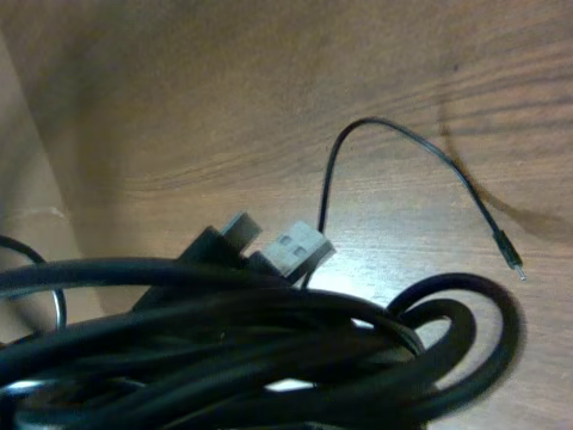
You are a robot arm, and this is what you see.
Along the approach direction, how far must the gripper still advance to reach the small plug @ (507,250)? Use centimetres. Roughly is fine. Roughly 12 centimetres
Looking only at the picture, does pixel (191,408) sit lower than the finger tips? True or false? True
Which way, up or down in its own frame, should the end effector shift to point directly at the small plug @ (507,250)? Down
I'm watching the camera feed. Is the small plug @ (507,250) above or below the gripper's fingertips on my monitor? Above
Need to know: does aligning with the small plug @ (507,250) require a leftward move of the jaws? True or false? False
